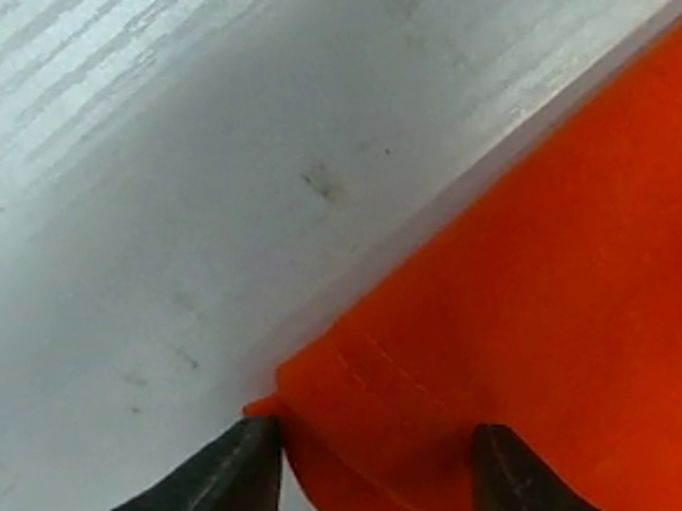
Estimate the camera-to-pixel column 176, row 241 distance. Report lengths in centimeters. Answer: 14.4 cm.
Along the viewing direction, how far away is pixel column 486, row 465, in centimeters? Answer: 12.3 cm.
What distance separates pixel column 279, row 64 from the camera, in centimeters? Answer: 13.4 cm.
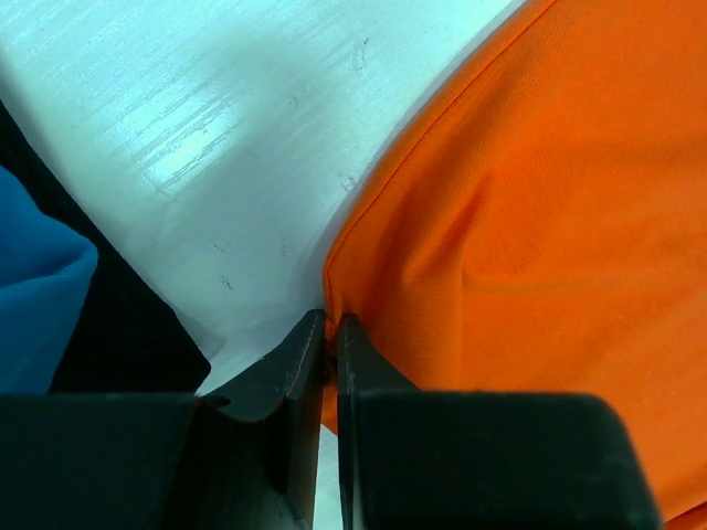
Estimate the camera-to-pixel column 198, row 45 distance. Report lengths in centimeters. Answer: 11.4 cm.
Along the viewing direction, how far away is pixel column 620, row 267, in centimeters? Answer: 15.9 cm.
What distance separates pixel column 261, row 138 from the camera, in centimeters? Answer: 12.5 cm.
